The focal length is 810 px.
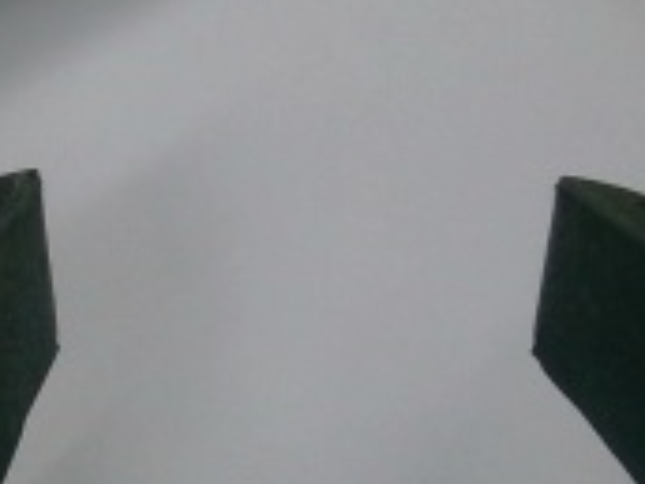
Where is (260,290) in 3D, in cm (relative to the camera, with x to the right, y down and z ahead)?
(-1.5, 1.1, 19.0)

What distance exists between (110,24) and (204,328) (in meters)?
0.084

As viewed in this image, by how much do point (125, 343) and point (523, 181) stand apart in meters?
0.123

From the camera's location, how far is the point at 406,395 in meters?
0.193

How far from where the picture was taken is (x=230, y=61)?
0.706 ft

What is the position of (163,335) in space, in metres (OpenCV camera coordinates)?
(-0.035, 0.021, 0.176)

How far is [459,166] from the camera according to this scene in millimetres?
229

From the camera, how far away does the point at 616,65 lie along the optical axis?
10.73 inches

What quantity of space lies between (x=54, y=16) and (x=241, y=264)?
0.261ft

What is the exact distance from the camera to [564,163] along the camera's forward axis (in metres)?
0.245

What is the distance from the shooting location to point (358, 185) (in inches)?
8.42

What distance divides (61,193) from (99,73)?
3.6 centimetres

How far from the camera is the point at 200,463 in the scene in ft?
0.550

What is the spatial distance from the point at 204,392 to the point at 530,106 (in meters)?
0.136

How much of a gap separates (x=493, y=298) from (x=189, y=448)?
0.090m

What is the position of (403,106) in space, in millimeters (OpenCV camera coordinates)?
(22, -38, 231)

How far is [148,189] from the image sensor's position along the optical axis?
19.0 centimetres

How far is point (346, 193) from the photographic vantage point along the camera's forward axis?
21.1 centimetres
